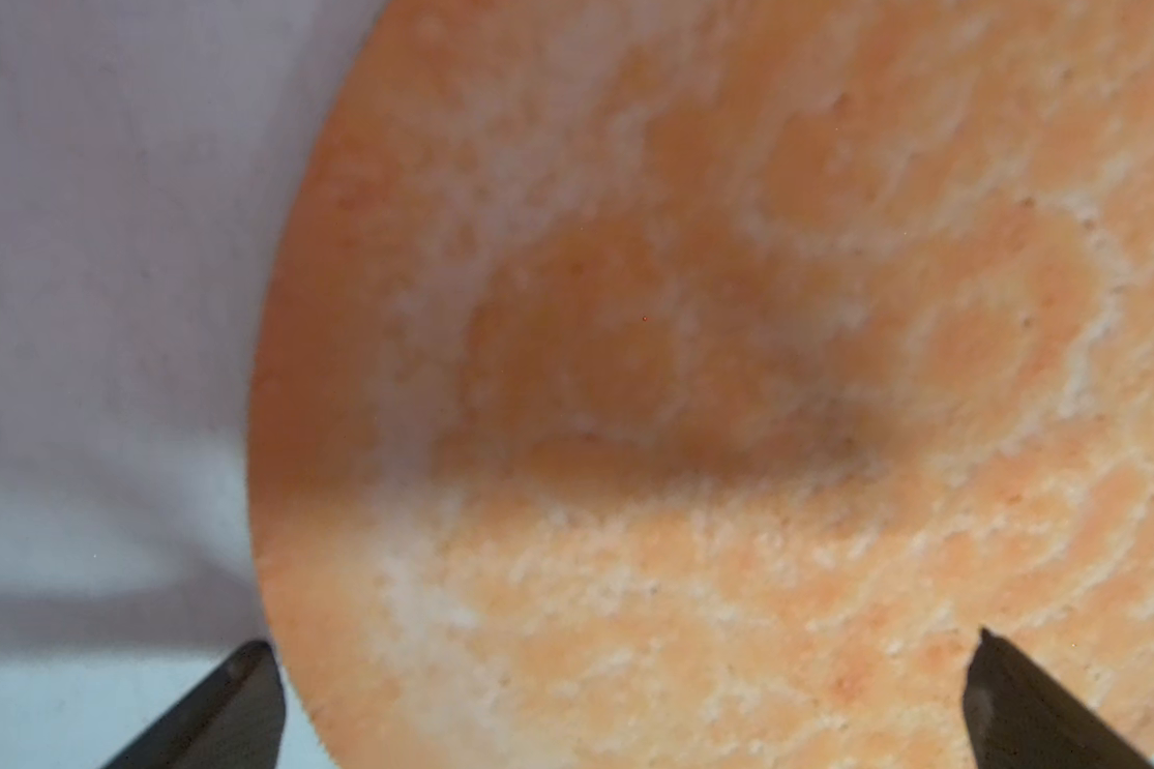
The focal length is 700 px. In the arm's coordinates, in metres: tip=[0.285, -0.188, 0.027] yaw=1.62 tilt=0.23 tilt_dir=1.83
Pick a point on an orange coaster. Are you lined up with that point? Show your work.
Orange coaster: at (941, 220)
Spot straight below the gripper: (591, 598)
Gap right in the image ~ 0.047 m
Gap up in the image ~ 0.056 m
Image right, in the arm's axes = (cos(yaw), sin(yaw)) = (cos(1.62), sin(1.62)) = (-0.049, 0.999)
Image up, in the arm's axes = (-sin(yaw), cos(yaw)) = (-0.999, -0.049)
Move = gap right * image right + gap up * image up = 0.047 * (-0.049, 0.999) + 0.056 * (-0.999, -0.049) = (-0.058, 0.044) m
Target = tip + move = (0.285, -0.188) + (-0.058, 0.044) = (0.227, -0.144) m
Distance to move = sqrt((-0.058)**2 + 0.044**2) = 0.073 m
Lined up (within 0.02 m)? 0.073 >= 0.02, so no
